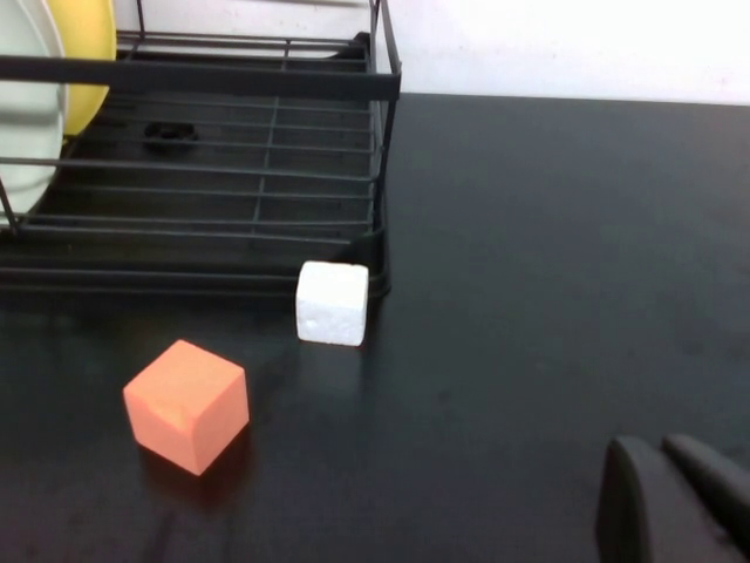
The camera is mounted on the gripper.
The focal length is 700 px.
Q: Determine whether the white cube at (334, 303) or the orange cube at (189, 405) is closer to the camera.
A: The orange cube is closer.
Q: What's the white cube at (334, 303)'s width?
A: Best guess: 3.2 cm.
